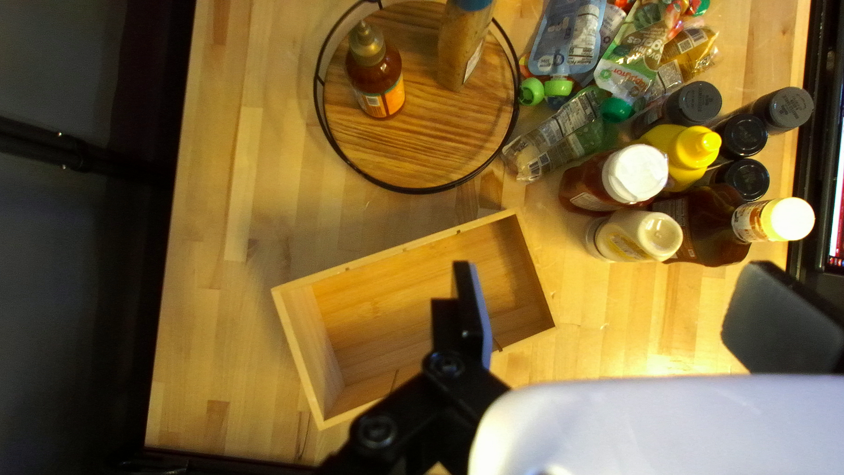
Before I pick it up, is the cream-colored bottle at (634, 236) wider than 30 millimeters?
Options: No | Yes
Yes
